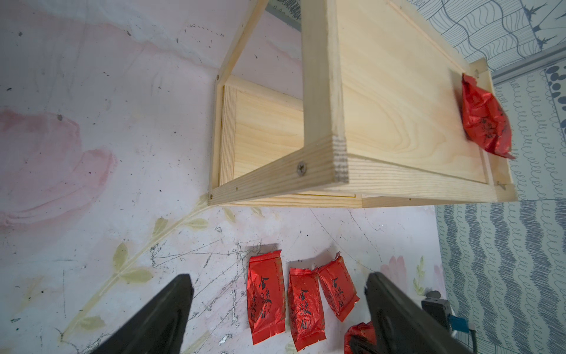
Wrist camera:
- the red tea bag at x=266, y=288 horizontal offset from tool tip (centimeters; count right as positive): -1.8
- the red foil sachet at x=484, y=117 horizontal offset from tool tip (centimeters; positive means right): 22.7
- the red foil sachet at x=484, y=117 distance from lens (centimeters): 21.8
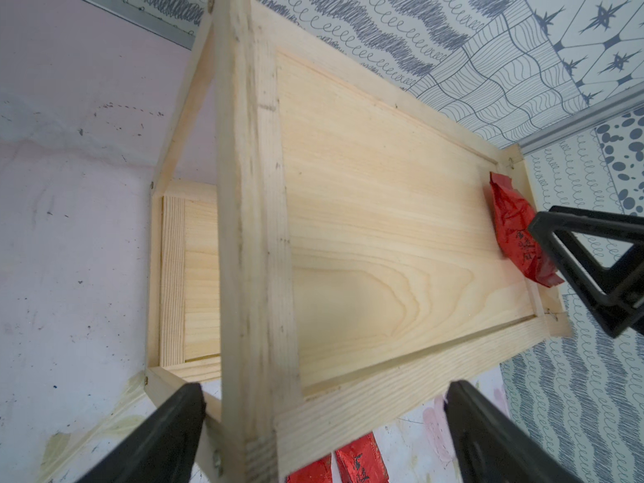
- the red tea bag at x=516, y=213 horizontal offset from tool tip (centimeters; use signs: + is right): 16.0
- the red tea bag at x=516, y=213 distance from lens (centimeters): 23.3
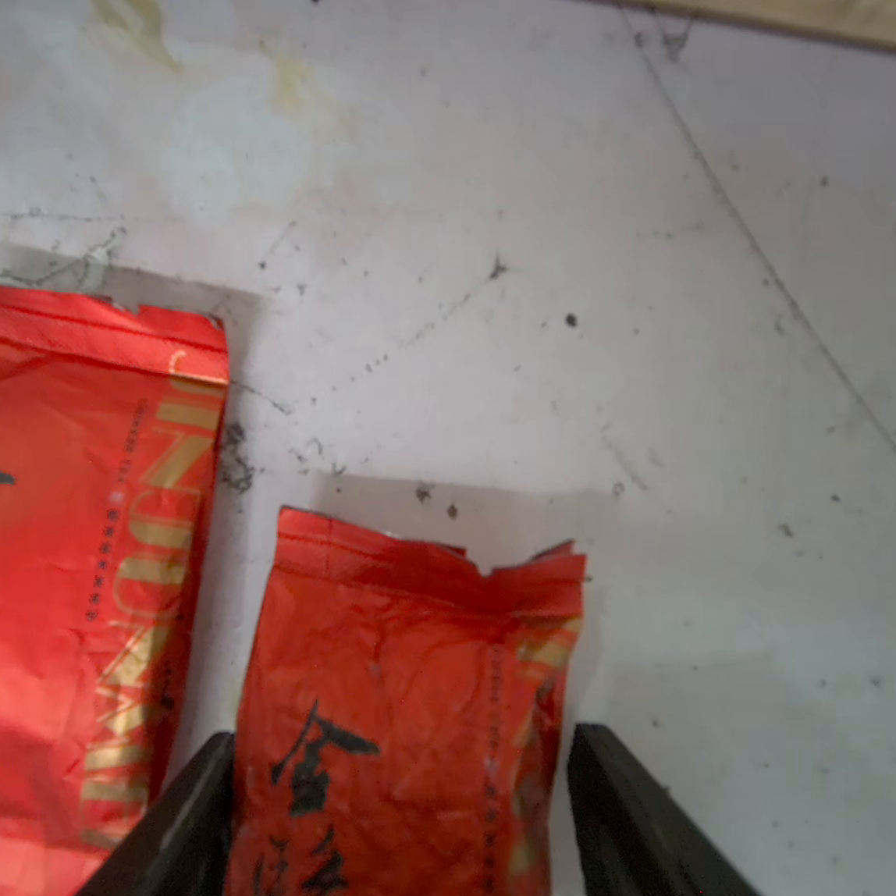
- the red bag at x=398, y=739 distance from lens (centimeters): 7.7
